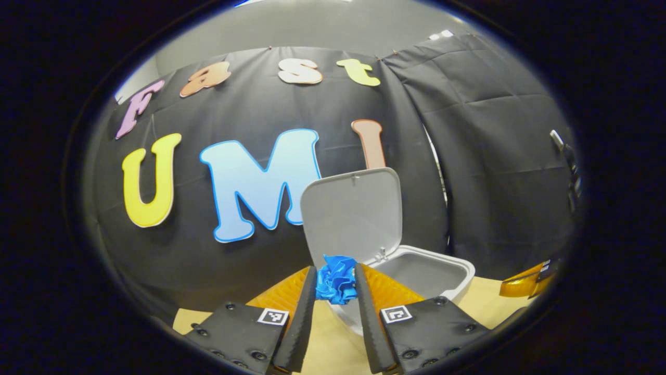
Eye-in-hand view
Input: The grey garbage bin seen at (447, 271) is how far from the camera? I need it in cm. Leave out the unit.
Output: 21.4
Input: From where this photo was taken, how far away is the surface at (248, 286)? I need it in cm. Leave out the unit.
Output: 42.5
Input: depth from camera for the surface at (258, 272)
I need it in cm. Leave out the unit.
Output: 44.5
Input: Find the depth of the blue crumpled paper seen at (337, 278). I need it in cm. Leave out the unit.
Output: 11.6
Input: What's the camera's distance to the surface at (219, 169)? I need it in cm. Leave out the unit.
Output: 42.7
Input: depth check: the surface at (296, 82) vs the surface at (383, 200), which is farther
Output: surface at (296, 82)
